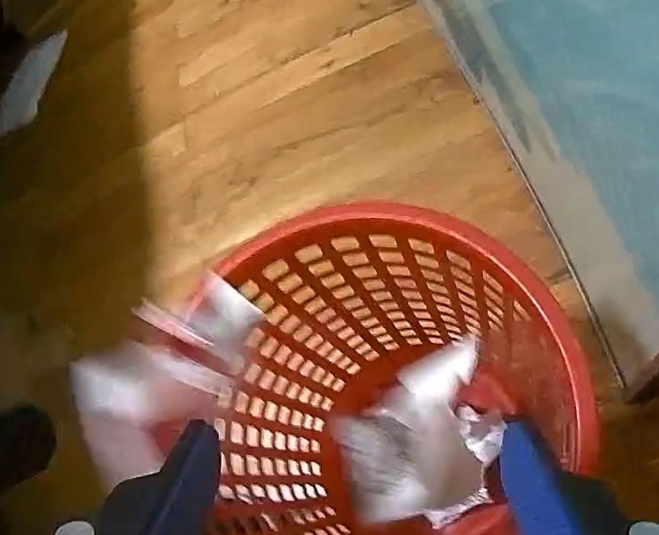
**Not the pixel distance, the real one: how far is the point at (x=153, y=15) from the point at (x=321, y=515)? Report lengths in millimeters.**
Around 948 mm.

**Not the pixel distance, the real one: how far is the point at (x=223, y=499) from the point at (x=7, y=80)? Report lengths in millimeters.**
Around 1215 mm.

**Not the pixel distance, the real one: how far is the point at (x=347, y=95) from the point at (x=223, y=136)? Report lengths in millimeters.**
Around 188 mm.

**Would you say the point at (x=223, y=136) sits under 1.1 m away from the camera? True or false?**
true

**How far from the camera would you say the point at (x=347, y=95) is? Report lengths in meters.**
0.70 m.

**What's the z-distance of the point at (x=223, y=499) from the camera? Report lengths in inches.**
Somewhere near 14 in.

